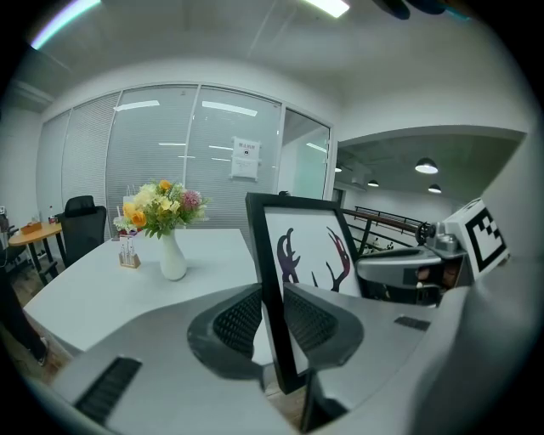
camera to point (323, 291) longer than camera to the paper notice at (244, 162)? Return a boolean.
False

How far is the paper notice at (244, 162) from point (257, 112) in meters?
0.69

What's the as-the-crow-flies distance from point (206, 154) to point (241, 310) in meters?
1.59

Estimate the depth separation of point (322, 192) relative to point (206, 154). Answer in meters.
0.76

Need depth of point (223, 156) from the camera. Answer in meters.
1.34

How far into the scene is point (257, 112), counting from the camera in meters?
1.33

Does point (241, 310) or point (252, 149) sit farther from the camera?
point (252, 149)

